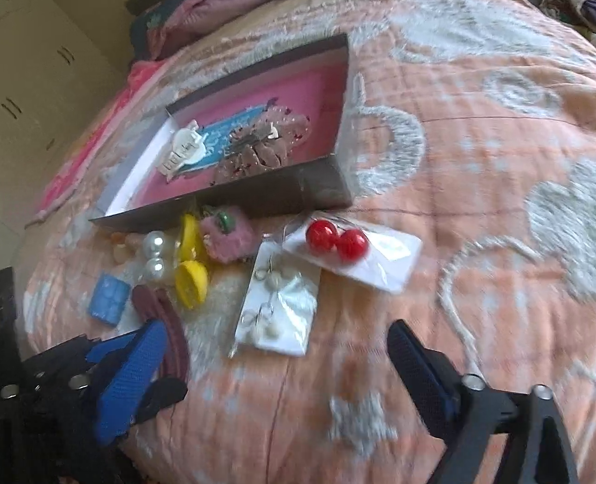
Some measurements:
### Check: the spot at (427,277) nearer than 9.6 centimetres to camera? Write 1 for yes and 0 for no.
0

### Of the spot at (423,126) and the spot at (442,317), which is a longer way from the camera?
The spot at (423,126)

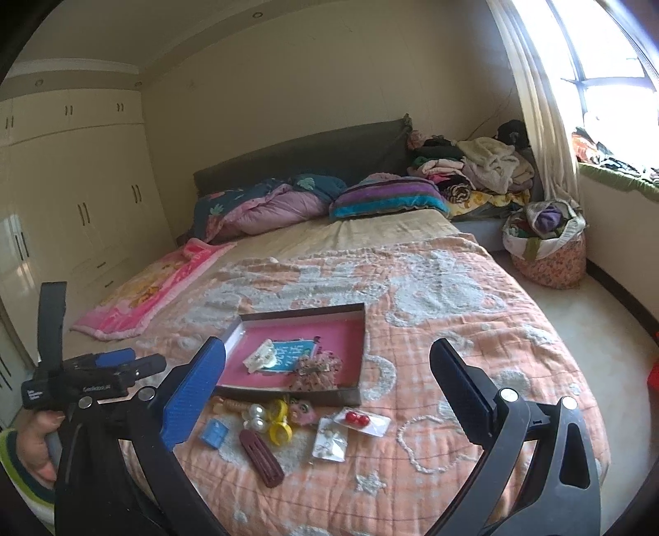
### Check: the spot at (130,262) nearer than 450 centimetres to camera? Write 1 for yes and 0 for no.
1

### Of the spot at (187,205) and the spot at (526,192), which is a longer way from the camera?
The spot at (187,205)

